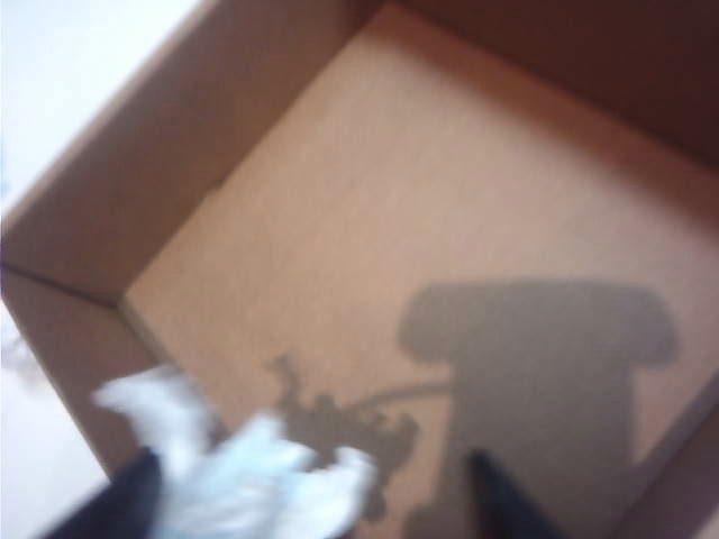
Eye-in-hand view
Prompt: Tell me how far into the scene the surface at (393,194) sits, measured from the camera. Round it.
Response: 20 cm, roughly.

Prompt: How distant is the surface at (657,98) from the surface at (239,285)? Round it.
Response: The distance is about 16 cm.

Prompt: The surface at (417,80) — depth? Round it.
Response: Estimated at 21 cm.

Prompt: What's the distance to the surface at (260,404) from the camera position? Round it.
Response: Approximately 19 cm.

Prompt: Which is farther out, the surface at (210,423) or the surface at (657,98)?
Response: The surface at (210,423) is the more distant one.

Prompt: What is the depth value of the surface at (239,285)? Round it.
Response: 21 cm from the camera.

Prompt: I'd like the distance from the camera to the surface at (203,129). Round it.
Response: 20 cm or so.

